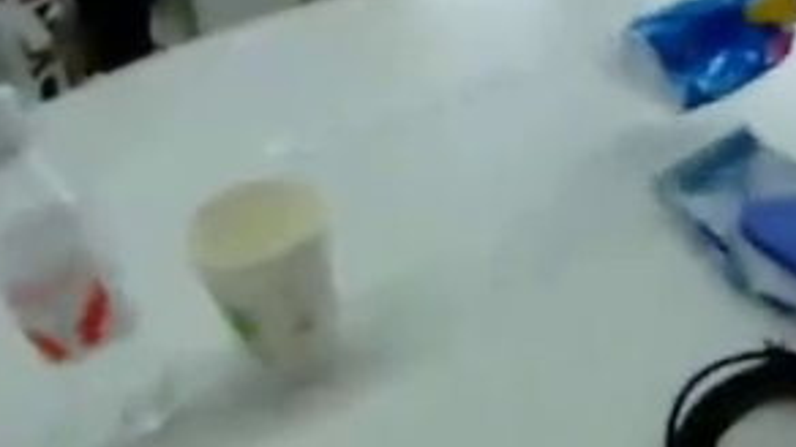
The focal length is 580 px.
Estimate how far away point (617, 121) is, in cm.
46.1
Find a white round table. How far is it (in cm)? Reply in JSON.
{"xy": [467, 134], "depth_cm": 45.9}
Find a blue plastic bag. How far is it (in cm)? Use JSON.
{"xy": [699, 47], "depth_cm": 34.9}
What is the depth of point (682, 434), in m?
0.211
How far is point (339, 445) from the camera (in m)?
0.240
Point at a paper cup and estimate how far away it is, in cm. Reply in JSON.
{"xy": [265, 271], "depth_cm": 22.6}
